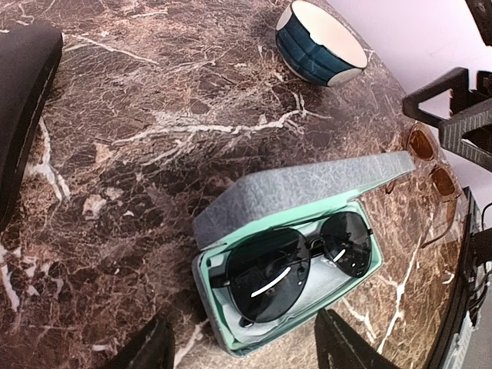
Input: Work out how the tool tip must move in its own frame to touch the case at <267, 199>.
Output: Move 7 mm right, 46 mm up and 18 mm forward.
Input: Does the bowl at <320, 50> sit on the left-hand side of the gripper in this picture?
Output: no
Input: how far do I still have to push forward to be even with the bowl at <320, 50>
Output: Around 194 mm forward.
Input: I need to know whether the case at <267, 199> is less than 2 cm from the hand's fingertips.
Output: no
